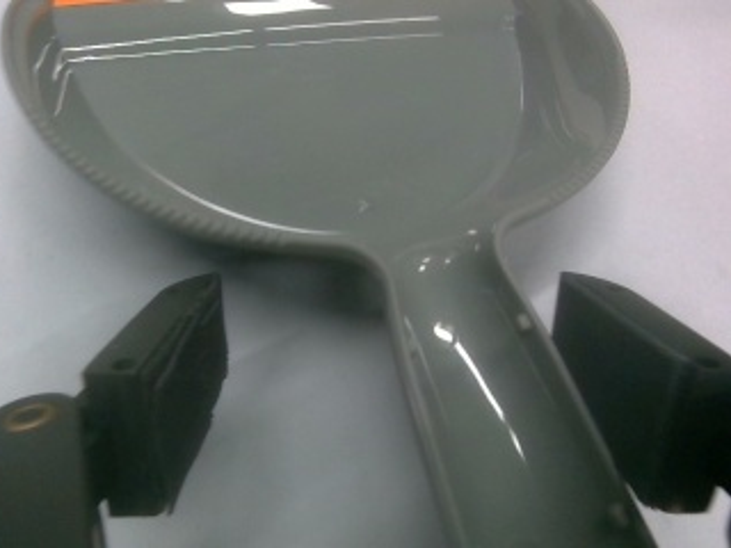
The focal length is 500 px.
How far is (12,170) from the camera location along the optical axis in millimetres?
139

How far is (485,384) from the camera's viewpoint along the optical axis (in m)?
0.076

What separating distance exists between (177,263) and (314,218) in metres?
0.039

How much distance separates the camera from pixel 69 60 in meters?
0.148

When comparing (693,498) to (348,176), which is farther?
(348,176)

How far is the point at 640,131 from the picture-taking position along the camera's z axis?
0.179 meters

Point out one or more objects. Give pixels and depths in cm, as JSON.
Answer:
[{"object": "dustpan handle", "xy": [489, 377], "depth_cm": 7.7}]

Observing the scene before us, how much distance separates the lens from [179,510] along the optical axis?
3.99 inches

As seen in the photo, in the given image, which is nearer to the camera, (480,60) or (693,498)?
(693,498)

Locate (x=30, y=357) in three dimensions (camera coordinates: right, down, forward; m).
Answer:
(-0.080, 0.020, 0.113)

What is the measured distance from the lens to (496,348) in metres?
0.081

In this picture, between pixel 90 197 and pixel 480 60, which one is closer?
pixel 90 197

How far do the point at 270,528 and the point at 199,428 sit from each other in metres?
0.036

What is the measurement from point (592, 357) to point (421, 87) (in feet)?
0.387

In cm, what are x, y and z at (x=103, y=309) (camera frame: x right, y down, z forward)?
(-6.6, 0.9, 12.1)

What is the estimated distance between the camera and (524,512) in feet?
0.217

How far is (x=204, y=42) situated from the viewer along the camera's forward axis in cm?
16.6

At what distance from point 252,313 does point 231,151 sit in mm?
48
